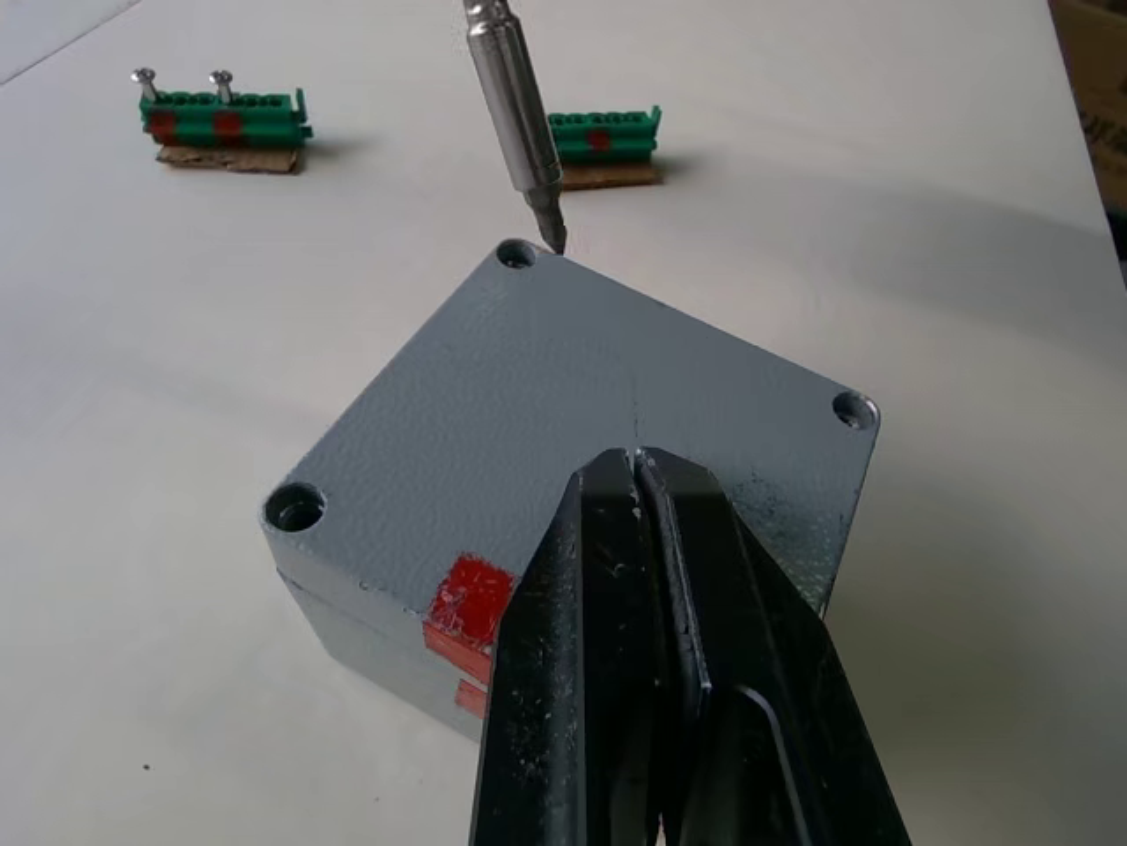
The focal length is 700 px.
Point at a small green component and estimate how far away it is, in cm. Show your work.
Pixel: (601, 136)
Opposite edges: (604, 113), (608, 161)
Size in pixels = √((608 - 604)² + (161 - 113)²) = 48 px
Physical size ≈ 1.6 cm
Distance from the camera = focal length × physical size / size in pixels = 700 × 1.6 / 48 = 23.3 cm
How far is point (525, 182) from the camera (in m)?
0.112
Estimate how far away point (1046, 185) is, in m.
0.288
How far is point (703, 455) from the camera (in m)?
0.111
